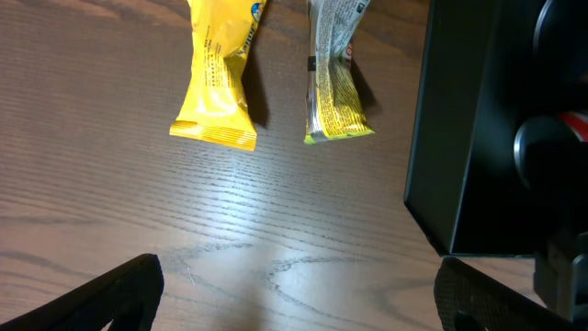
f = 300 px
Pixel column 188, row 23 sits 22.6 cm from the camera.
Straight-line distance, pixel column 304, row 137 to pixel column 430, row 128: 9.6 cm.
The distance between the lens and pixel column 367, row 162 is 25.2 cm.
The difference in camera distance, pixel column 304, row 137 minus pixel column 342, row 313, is -5.2 cm.
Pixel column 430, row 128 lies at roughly 21.7 cm from the camera.
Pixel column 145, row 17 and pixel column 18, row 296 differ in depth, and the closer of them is pixel column 145, row 17.
